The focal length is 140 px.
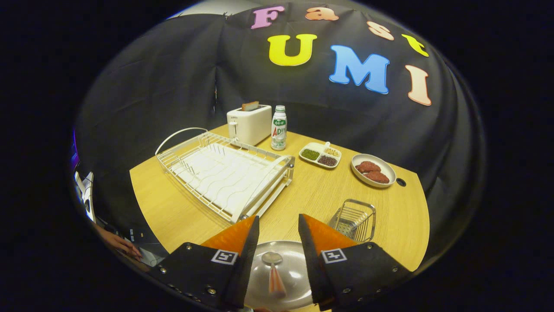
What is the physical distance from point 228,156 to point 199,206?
0.244m

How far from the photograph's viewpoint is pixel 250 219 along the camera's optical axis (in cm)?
12.9

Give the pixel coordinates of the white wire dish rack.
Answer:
(225, 171)

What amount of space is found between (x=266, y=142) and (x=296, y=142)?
142 millimetres

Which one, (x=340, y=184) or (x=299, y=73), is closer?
(x=340, y=184)

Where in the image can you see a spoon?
[273, 271]

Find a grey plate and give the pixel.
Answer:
[294,268]

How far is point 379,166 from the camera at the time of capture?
1.620 feet

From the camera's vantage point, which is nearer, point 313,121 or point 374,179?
point 374,179

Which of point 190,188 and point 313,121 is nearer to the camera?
point 190,188

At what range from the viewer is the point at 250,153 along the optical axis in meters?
0.533

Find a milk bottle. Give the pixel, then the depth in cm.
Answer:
[278, 128], 50.7 cm

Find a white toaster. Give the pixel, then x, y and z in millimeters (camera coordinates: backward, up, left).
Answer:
(249, 123), at (-492, 159, 116)

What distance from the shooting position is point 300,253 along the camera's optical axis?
0.690 ft

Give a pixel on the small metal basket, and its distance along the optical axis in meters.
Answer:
(354, 220), 0.277 meters

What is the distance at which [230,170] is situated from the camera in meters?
0.428

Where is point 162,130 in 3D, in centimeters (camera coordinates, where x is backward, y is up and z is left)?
(-63.2, 22.2, 74.2)

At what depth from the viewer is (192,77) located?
2.084 feet

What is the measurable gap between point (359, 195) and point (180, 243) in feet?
1.639

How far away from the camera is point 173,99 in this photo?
61.3cm

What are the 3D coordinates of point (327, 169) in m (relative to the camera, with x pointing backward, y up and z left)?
(-0.482, -0.032, -0.166)

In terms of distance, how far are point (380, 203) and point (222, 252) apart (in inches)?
17.34

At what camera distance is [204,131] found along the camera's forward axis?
0.934 metres
